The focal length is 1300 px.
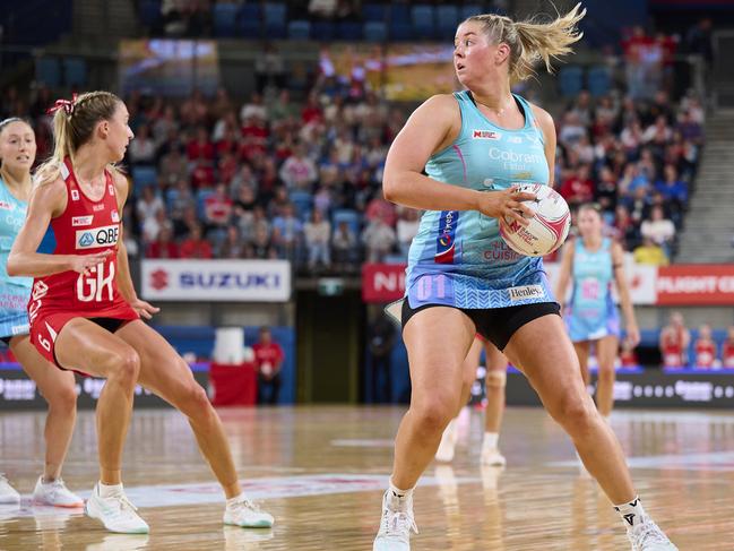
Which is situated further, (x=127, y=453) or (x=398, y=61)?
(x=398, y=61)

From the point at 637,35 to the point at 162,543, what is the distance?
23454 mm

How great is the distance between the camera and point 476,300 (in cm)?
529

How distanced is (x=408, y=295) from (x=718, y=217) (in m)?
20.0

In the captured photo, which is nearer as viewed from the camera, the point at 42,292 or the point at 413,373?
the point at 413,373

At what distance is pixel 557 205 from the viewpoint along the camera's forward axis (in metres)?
5.12

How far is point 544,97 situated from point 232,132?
6.27 meters

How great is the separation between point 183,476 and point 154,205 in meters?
14.3

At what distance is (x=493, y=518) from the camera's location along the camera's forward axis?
22.6 feet

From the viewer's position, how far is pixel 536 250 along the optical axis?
5.09 m

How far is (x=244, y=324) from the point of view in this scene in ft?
73.9

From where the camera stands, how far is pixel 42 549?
5.69 metres

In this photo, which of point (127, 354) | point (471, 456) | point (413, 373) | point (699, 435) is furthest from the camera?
point (699, 435)

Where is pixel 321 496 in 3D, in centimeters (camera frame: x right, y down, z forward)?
(-27, 134, 791)

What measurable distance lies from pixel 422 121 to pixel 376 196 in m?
18.6

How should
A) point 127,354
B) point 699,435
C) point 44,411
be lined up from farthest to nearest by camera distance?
point 44,411 → point 699,435 → point 127,354

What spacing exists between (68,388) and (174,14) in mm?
20652

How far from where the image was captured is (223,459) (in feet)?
21.1

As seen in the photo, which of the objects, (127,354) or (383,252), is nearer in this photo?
(127,354)

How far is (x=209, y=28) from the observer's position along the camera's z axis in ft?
88.0

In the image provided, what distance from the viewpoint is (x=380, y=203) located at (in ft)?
76.2

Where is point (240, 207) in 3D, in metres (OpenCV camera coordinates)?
(-2.27, -1.22, 23.31)

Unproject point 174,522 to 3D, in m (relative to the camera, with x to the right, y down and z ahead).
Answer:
(-0.98, 1.26, 6.64)
